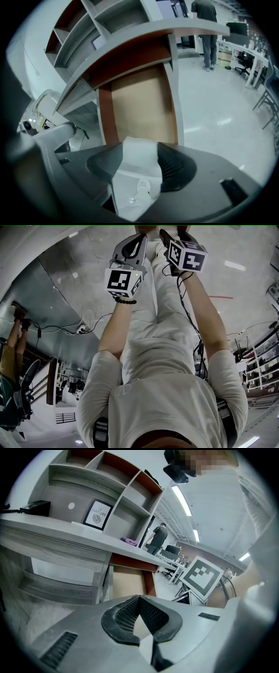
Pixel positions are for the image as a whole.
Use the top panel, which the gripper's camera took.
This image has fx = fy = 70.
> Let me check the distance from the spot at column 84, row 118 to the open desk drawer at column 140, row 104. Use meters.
Approximately 0.774 m.
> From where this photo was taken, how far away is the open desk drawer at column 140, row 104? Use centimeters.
Approximately 19.0 cm.
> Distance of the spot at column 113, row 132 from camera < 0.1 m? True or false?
False.
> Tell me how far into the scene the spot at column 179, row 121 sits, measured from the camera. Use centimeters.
Approximately 10.5 cm.
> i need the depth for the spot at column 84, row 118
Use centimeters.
Approximately 61.6 cm.
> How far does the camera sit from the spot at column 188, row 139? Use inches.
Approximately 19.0 in.
